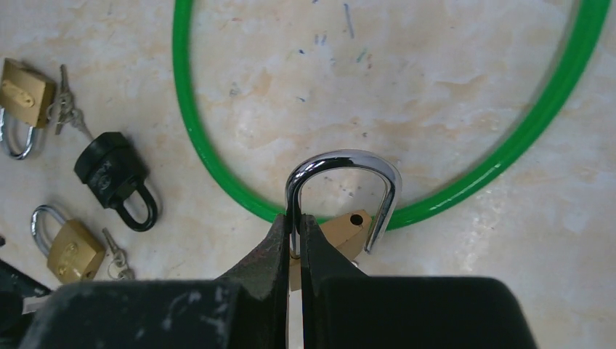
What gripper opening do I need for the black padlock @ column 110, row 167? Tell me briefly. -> 5.3 centimeters or so.
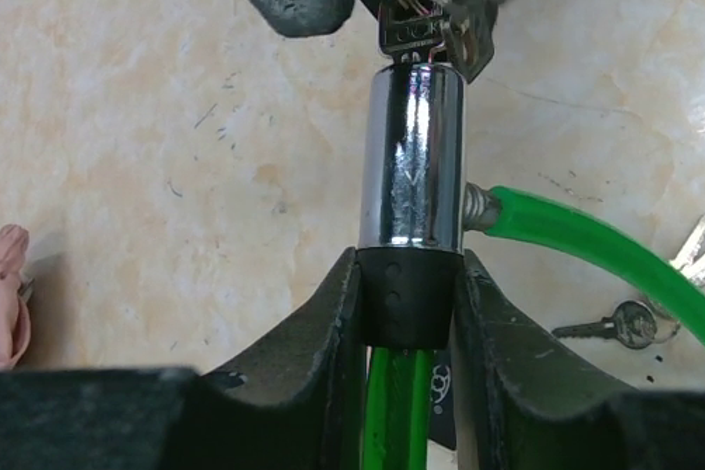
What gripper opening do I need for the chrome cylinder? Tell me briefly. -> 2.0 centimeters or so.
